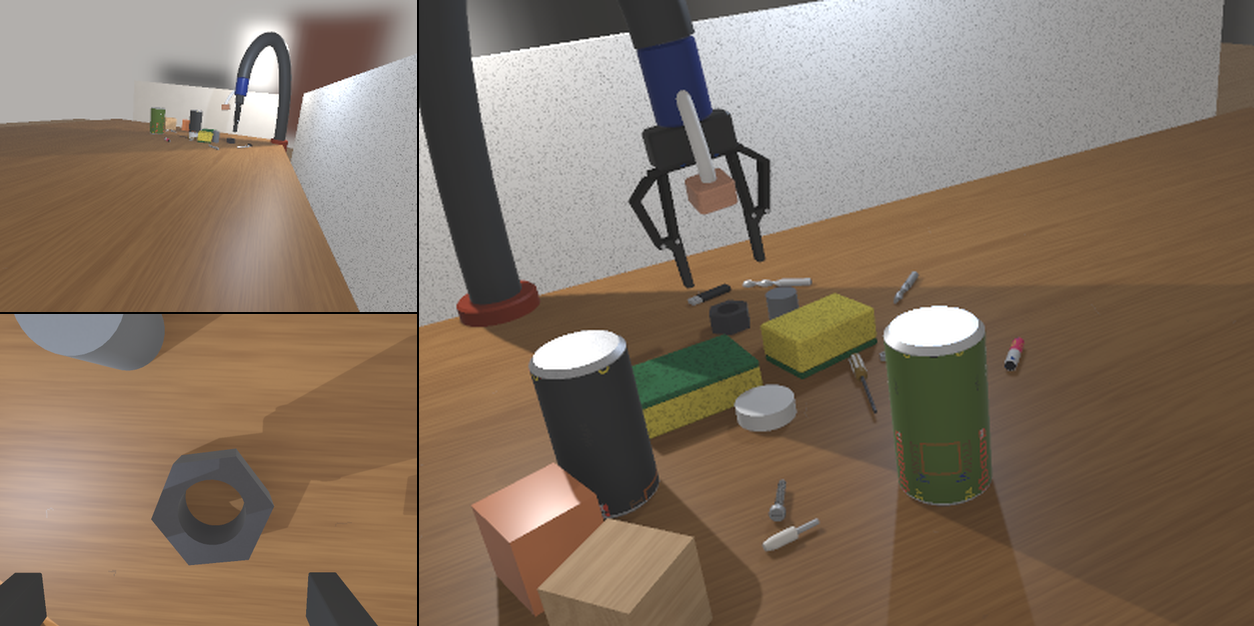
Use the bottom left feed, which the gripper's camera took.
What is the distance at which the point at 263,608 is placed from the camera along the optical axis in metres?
0.155

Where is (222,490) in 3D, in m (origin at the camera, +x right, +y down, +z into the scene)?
(0.006, 0.008, 0.146)

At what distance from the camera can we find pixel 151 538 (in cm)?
15.3

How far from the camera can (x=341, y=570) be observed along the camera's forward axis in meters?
0.149

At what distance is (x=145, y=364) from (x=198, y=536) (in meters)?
0.069

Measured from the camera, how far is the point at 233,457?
12.3 cm

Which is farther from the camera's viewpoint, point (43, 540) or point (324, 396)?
point (43, 540)

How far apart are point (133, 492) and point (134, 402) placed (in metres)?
0.037

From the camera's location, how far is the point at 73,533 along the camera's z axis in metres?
0.155

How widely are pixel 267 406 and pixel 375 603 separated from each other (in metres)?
0.095

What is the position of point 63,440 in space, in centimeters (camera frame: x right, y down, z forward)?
(-6.0, -1.2, 14.7)

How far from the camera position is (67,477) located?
5.92 inches

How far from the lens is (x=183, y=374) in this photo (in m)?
0.139

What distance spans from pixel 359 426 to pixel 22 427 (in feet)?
0.444

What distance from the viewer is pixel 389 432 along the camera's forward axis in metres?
0.137

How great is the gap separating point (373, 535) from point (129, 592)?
0.107m

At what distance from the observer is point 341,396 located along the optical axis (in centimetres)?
13.6

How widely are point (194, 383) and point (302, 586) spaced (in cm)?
9.6

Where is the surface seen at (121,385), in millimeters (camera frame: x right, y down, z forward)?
(-34, -34, 141)
